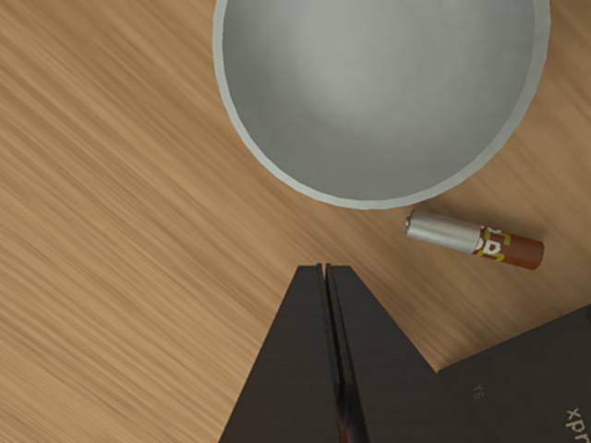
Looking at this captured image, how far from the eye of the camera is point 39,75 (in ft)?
0.534

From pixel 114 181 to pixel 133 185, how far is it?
1.0cm

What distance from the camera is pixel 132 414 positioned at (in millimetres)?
291

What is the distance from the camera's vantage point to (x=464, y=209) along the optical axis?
139 millimetres

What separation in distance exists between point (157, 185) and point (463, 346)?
151mm

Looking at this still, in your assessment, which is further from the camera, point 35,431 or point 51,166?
point 35,431

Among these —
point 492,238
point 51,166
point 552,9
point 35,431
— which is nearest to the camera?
point 552,9

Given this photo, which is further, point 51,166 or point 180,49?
point 51,166

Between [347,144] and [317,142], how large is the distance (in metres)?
0.010

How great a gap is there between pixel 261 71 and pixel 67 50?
3.33 inches

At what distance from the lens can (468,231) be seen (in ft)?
0.441

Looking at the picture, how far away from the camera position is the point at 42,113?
0.173m

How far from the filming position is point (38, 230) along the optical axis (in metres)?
0.214

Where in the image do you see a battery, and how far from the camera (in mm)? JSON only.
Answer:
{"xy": [475, 239], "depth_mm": 134}

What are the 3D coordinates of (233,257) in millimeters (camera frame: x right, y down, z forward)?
(-29, 17, 183)

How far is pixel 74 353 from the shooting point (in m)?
0.270

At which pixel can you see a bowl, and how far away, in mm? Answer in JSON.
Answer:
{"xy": [378, 89], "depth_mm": 124}

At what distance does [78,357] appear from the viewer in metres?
0.271

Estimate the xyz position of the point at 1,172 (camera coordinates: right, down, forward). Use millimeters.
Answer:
(-148, -25, 199)
